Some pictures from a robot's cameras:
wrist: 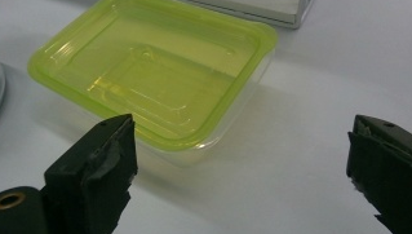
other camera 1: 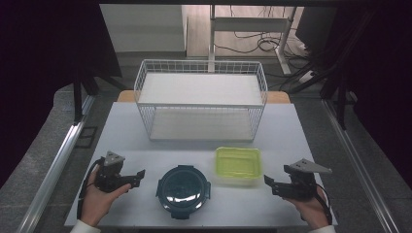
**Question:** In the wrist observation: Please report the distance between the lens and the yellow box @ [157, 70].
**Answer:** 249 mm

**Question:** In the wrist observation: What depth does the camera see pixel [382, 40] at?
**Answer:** 237 mm

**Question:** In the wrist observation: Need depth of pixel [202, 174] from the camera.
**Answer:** 191 mm

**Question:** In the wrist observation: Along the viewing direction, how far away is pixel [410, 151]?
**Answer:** 69 mm

